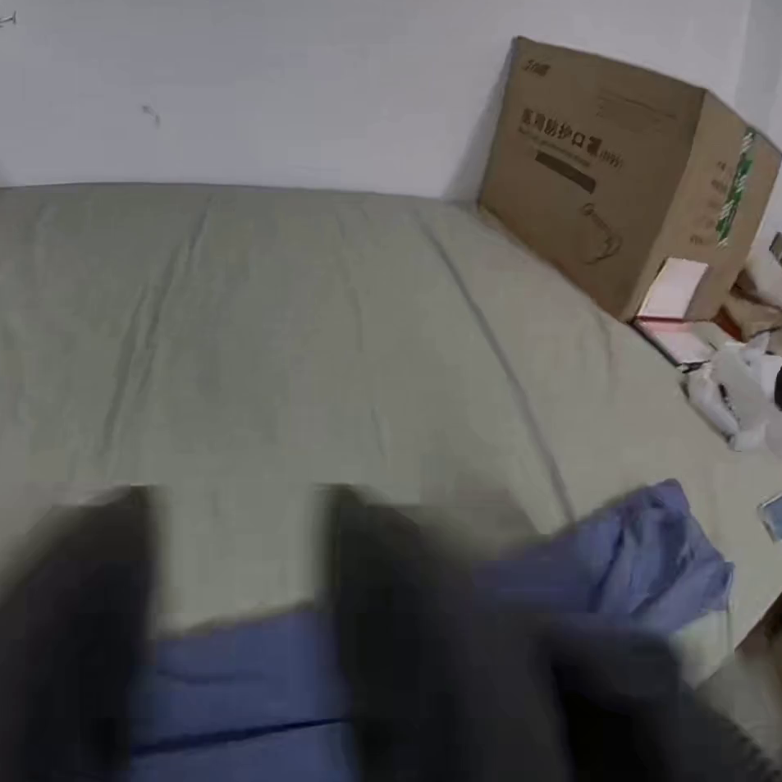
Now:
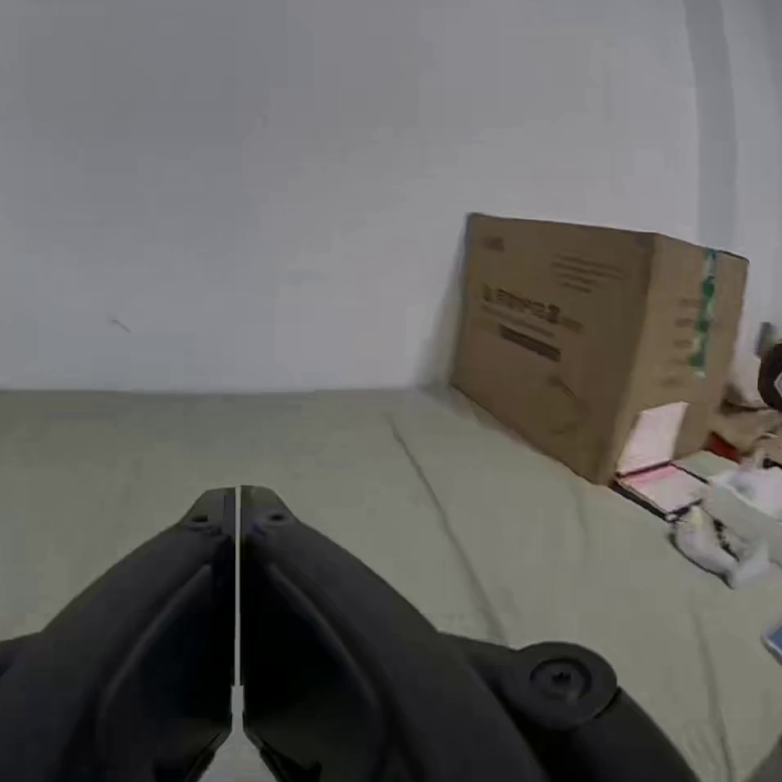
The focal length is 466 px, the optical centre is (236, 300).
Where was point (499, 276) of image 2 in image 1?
[541, 102]
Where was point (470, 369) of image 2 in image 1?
[501, 189]
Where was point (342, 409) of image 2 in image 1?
[376, 211]
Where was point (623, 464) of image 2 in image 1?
[645, 307]
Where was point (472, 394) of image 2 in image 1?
[501, 215]
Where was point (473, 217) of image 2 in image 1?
[519, 41]
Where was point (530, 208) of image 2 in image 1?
[575, 45]
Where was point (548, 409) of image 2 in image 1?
[579, 239]
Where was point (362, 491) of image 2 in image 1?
[402, 285]
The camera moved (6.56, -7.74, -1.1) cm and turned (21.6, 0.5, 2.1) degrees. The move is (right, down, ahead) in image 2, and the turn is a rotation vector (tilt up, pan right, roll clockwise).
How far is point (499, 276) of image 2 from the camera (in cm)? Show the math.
Match in image 1: (541, 102)
Lens distortion: too large to triangulate
Estimated depth ~ 107.3 cm
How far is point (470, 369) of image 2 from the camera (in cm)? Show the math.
Match in image 1: (501, 189)
Lens distortion: too large to triangulate
Estimated depth ~ 118.4 cm
